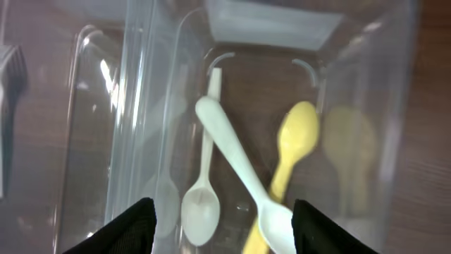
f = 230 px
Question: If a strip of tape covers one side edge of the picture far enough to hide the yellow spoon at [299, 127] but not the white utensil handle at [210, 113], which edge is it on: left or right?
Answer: Right

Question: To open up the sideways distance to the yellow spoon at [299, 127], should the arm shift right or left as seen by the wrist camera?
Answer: Left

